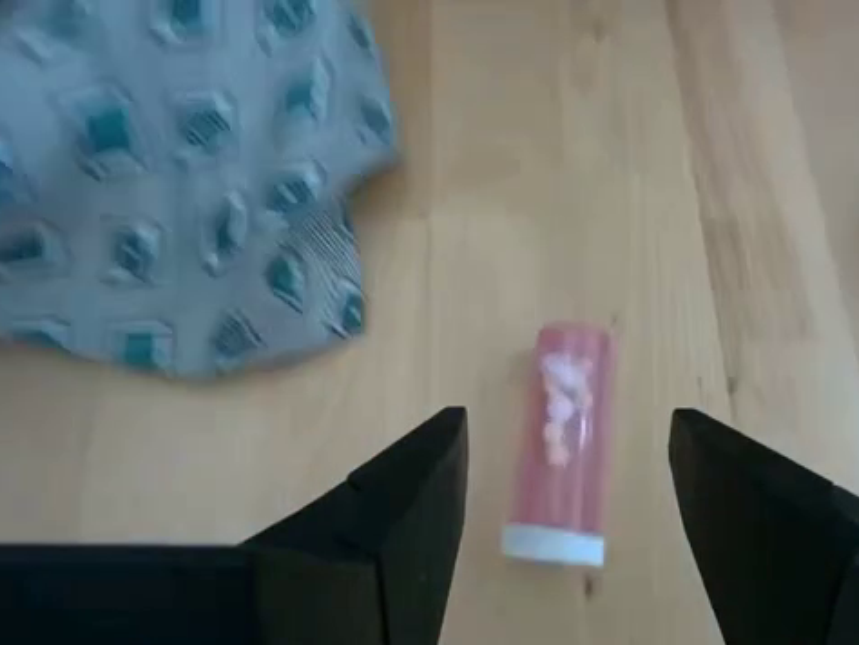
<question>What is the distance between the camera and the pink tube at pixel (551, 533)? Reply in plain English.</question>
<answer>The pink tube at pixel (551, 533) has a depth from the camera of 15.0 centimetres.</answer>
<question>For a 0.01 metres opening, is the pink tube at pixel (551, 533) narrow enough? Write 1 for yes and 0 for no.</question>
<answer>0</answer>
